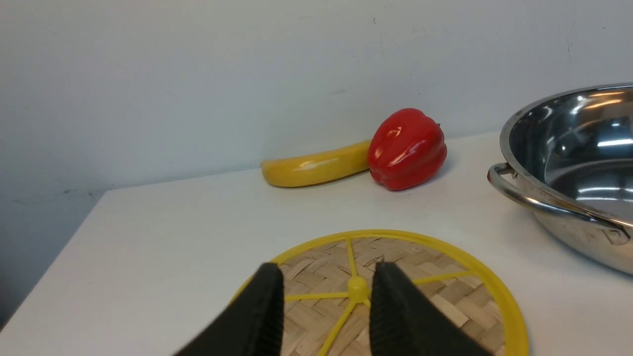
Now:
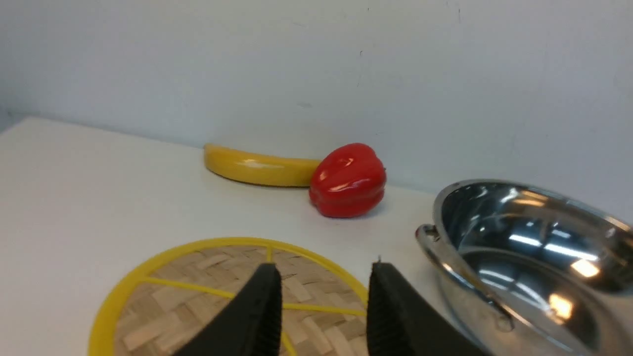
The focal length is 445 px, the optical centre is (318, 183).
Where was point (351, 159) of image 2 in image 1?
[400, 127]
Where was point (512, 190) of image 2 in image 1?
[580, 97]
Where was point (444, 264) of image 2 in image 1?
[528, 198]
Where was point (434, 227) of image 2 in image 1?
[507, 164]
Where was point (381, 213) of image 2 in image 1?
[451, 169]
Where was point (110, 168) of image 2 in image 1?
[185, 215]
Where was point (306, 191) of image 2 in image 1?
[368, 173]
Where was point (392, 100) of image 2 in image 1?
[423, 53]
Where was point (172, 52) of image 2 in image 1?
[201, 90]
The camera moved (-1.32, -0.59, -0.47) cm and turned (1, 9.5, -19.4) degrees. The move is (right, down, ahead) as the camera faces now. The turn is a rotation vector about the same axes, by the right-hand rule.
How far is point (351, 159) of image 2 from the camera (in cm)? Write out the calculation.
Same point in image 1: (400, 127)
Lens distortion: small
Corrected for the turn = (400, 127) rotated by (-1, -9.5, 19.4) degrees = (339, 153)
Disparity in x = 339 - 351 = -12 px
Pixels from centre = 339 - 318 = 21 px
Depth = (focal length * move right - pixels from centre * move ahead) / disparity = (445 * (-1.32) - 21 * (-0.47)) / (-12) = (-587.4 - (-9.87)) / (-12) = -577.53 / (-12) = 48.1 cm
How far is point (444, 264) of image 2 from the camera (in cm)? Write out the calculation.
Same point in image 1: (528, 198)
Lens distortion: small
Corrected for the turn = (528, 198) rotated by (-1, -9.5, 19.4) degrees = (428, 258)
Disparity in x = 428 - 444 = -16 px
Pixels from centre = 428 - 318 = 110 px
Depth = (focal length * move right - pixels from centre * move ahead) / disparity = (445 * (-1.32) - 110 * (-0.47)) / (-16) = (-587.4 - (-51.7)) / (-16) = -535.7 / (-16) = 33.5 cm
